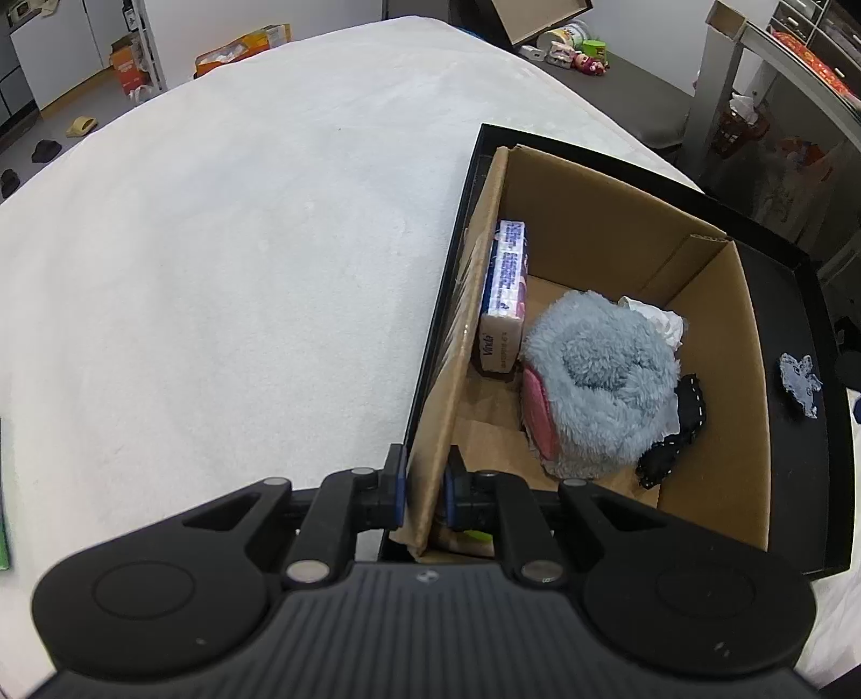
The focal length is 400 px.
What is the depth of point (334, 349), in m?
0.233
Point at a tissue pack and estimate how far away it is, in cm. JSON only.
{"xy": [503, 301], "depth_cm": 18.1}
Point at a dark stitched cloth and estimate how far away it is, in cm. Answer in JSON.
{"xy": [674, 441], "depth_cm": 18.3}
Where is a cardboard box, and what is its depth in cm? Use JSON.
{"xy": [743, 344], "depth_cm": 15.8}
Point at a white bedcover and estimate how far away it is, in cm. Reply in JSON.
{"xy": [226, 258], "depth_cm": 25.9}
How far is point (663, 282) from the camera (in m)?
0.228
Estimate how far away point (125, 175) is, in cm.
30.5
